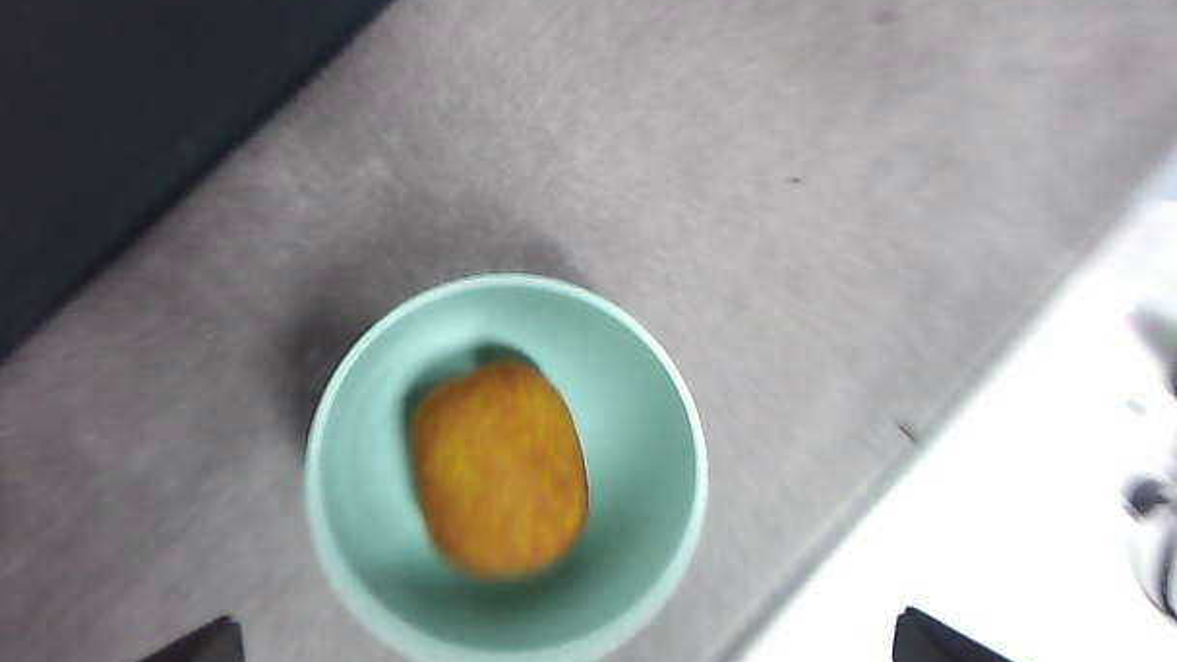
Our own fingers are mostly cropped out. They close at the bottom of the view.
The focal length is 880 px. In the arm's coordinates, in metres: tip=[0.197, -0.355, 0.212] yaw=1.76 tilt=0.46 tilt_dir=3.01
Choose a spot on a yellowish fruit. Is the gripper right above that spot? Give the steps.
Yellowish fruit: pixel (498, 467)
Where the gripper would land: (499, 556)
Offset right in the picture ≈ -0.002 m
Offset up in the picture ≈ 0.028 m
Picture right, in the arm's axes = (cos(yaw), sin(yaw)) = (cos(1.76), sin(1.76)) = (-0.188, 0.982)
Picture up, in the arm's axes = (-sin(yaw), cos(yaw)) = (-0.982, -0.188)
Move = offset right * picture right + offset up * picture up = -0.002 * (-0.188, 0.982) + 0.028 * (-0.982, -0.188) = (-0.027, -0.007) m
New position = tip + move = (0.197, -0.355) + (-0.027, -0.007) = (0.170, -0.362) m
Distance to move = sqrt((-0.027)^2 + (-0.007)^2) = 0.028 m
Lined up (within 0.02 m)? 0.028 >= 0.02, so no
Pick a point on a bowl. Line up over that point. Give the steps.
Bowl: pixel (355, 541)
Where the gripper would land: (499, 556)
Offset right in the picture ≈ -0.045 m
Offset up in the picture ≈ 0.006 m
Picture right, in the arm's axes = (cos(yaw), sin(yaw)) = (cos(1.76), sin(1.76)) = (-0.188, 0.982)
Picture up, in the arm's axes = (-sin(yaw), cos(yaw)) = (-0.982, -0.188)
Move = offset right * picture right + offset up * picture up = -0.045 * (-0.188, 0.982) + 0.006 * (-0.982, -0.188) = (0.003, -0.045) m
New position = tip + move = (0.197, -0.355) + (0.003, -0.045) = (0.200, -0.400) m
Distance to move = sqrt(0.003^2 + (-0.045)^2) = 0.045 m
Lined up already (within 0.02 m)? 0.045 >= 0.02, so no
